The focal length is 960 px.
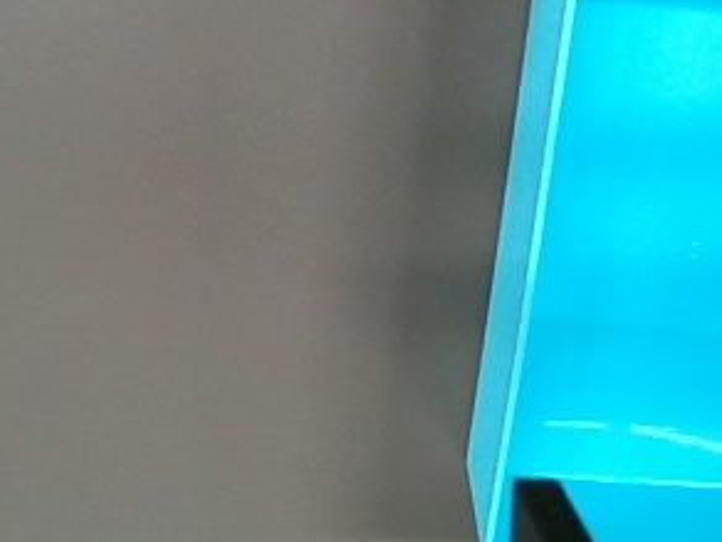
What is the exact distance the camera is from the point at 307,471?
1.936 ft

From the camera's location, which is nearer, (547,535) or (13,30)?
(547,535)

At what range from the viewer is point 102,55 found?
19.70 inches

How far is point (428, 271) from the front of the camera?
553mm

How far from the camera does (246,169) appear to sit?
52.6cm

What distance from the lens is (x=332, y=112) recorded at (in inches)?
20.44

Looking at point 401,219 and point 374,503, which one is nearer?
point 401,219

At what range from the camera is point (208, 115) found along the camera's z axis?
0.515 m

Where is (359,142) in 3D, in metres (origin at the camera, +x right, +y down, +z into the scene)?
(-0.001, -0.071, 0.526)

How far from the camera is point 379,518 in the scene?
604mm

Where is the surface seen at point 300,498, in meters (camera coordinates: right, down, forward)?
(-0.037, 0.135, 0.596)

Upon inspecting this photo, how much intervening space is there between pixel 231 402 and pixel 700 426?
0.279 m

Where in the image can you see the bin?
(545, 271)

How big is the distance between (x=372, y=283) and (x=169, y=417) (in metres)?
0.144

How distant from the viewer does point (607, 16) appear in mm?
511

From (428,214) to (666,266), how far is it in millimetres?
140

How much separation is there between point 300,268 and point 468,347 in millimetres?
109
